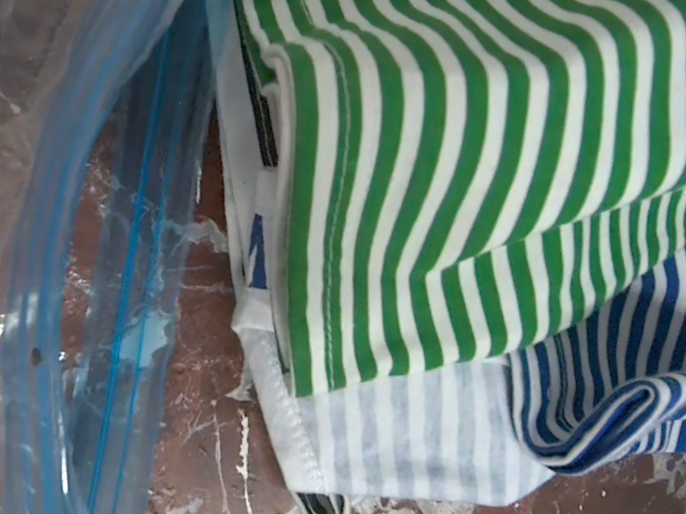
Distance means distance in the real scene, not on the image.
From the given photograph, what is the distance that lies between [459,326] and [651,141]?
0.064 metres

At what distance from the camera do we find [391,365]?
17.4 centimetres

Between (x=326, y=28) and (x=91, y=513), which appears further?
(x=91, y=513)

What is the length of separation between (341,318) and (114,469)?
9.0 cm

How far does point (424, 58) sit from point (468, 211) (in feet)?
0.121

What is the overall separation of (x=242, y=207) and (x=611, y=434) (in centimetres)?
12.2

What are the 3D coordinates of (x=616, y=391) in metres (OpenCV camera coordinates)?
(0.076, 0.036, 0.210)

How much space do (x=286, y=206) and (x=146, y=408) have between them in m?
0.085

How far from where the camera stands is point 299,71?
15.2cm

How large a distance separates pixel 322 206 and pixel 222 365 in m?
0.078

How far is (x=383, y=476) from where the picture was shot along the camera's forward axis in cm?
20.0

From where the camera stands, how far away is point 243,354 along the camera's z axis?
212 millimetres

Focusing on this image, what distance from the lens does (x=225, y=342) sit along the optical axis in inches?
8.23

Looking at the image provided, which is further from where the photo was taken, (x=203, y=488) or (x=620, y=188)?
(x=203, y=488)

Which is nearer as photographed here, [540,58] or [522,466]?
[540,58]

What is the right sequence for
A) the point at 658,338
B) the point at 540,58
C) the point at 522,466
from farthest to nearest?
1. the point at 658,338
2. the point at 522,466
3. the point at 540,58

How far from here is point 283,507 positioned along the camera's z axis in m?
0.224

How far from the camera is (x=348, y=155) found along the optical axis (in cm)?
15.5

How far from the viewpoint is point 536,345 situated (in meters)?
0.204

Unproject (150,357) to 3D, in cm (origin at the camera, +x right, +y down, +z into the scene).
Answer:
(-6.3, 3.0, 19.6)

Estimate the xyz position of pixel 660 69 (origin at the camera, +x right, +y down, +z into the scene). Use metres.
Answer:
(0.074, -0.044, 0.173)

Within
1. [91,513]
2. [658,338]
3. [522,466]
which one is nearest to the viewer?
[91,513]

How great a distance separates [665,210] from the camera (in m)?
0.206
